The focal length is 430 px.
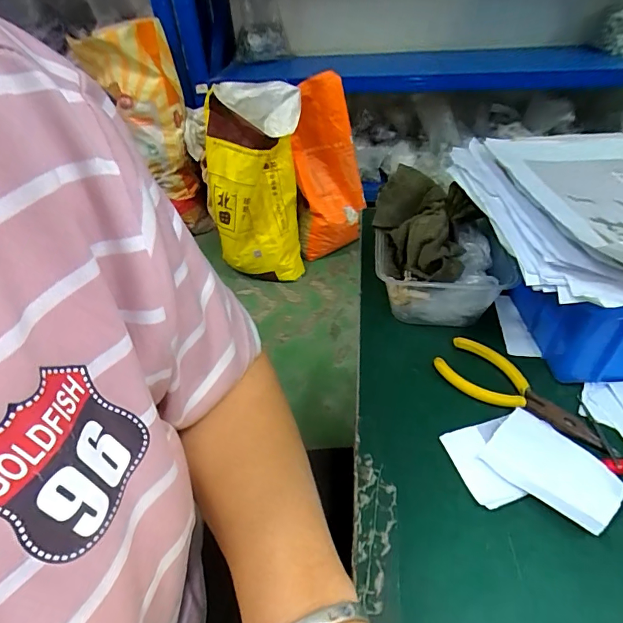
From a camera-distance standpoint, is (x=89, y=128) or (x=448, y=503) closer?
(x=89, y=128)

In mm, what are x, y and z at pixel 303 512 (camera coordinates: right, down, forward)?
(-4, 106, 229)

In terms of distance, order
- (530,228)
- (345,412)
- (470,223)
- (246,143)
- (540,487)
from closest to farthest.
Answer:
(540,487), (530,228), (470,223), (345,412), (246,143)

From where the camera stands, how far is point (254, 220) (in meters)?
1.668

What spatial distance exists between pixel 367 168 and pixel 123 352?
2104 mm

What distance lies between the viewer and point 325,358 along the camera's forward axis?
1.373 meters

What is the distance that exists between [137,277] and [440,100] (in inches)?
80.86

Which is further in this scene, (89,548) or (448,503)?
(448,503)

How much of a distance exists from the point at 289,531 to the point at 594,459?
199mm

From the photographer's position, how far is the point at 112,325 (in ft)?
0.556

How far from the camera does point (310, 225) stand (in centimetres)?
177.8

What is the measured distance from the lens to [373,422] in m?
0.314

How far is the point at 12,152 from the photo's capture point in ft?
0.475

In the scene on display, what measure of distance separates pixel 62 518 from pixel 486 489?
0.230m

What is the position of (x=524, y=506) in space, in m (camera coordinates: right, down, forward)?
(0.127, 0.117, 0.259)

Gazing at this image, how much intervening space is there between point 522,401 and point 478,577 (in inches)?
4.82

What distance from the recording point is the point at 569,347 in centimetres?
30.9

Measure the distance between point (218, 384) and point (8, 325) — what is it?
0.433 ft

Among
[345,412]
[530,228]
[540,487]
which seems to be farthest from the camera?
[345,412]

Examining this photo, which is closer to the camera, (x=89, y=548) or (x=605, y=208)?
(x=89, y=548)

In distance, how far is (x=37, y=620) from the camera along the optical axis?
0.494 ft

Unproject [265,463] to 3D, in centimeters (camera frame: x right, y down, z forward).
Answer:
(-2.6, 8.7, 24.8)

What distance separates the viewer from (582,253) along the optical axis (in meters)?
0.267
